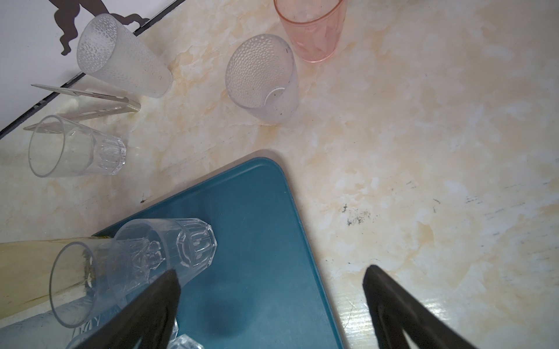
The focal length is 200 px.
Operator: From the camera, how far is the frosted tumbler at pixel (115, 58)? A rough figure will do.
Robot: 10 inches.
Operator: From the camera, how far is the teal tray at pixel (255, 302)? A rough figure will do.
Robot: 10 inches.
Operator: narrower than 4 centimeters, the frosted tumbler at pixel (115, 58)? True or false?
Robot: False.
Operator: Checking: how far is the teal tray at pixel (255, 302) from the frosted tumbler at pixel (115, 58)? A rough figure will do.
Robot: 13 inches.
